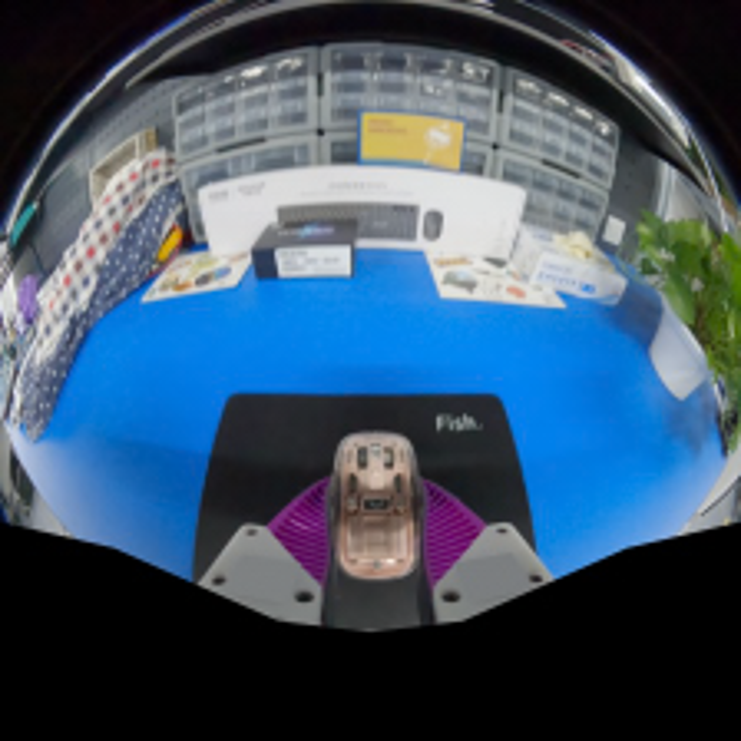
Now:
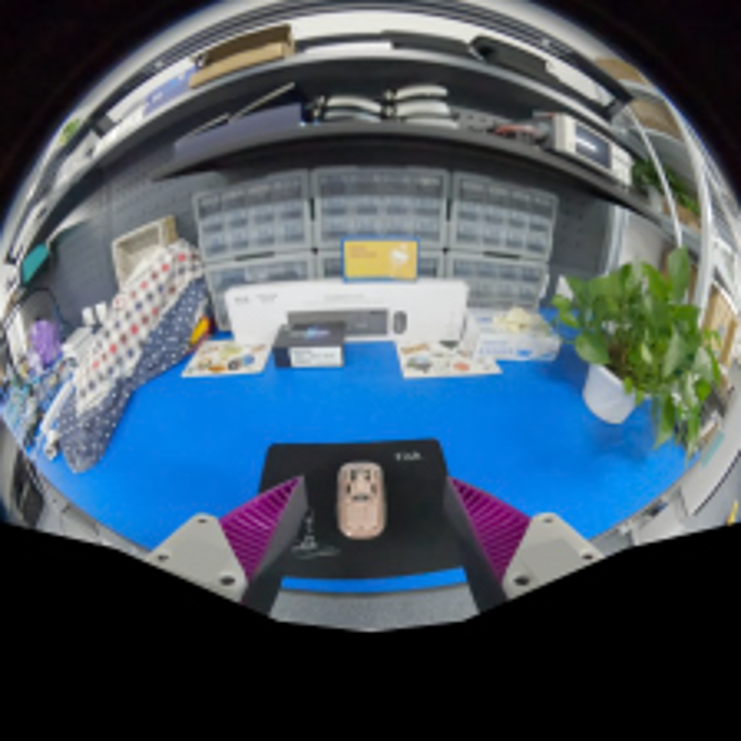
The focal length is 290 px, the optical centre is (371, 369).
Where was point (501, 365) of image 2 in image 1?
[563, 298]
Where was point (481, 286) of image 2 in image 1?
[534, 199]
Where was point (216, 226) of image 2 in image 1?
[196, 119]
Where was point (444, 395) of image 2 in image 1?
[500, 327]
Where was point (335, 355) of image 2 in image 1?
[341, 259]
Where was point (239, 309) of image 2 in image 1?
[215, 207]
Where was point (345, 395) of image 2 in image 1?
[354, 317]
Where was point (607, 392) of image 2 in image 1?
[682, 359]
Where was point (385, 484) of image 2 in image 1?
[417, 472]
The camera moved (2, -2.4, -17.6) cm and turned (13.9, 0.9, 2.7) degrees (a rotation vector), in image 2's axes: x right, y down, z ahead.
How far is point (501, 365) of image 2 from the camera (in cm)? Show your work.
In image 1: (563, 298)
Lens distortion: too large to triangulate
Depth by eye ≈ 58.7 cm
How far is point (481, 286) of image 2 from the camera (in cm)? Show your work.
In image 1: (534, 199)
Lens distortion: too large to triangulate
Depth by eye ≈ 65.8 cm
